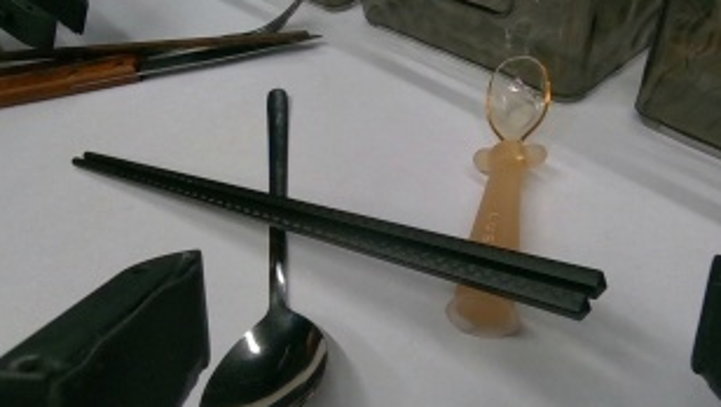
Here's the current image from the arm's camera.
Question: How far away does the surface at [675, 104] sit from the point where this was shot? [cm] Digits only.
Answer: 18.7

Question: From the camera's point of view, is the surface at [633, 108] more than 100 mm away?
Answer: Yes

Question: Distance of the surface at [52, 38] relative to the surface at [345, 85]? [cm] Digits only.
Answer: 17.4

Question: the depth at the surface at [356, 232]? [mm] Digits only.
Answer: 162

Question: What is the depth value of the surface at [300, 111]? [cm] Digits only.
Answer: 25.4

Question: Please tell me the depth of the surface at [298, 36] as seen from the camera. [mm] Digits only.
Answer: 299

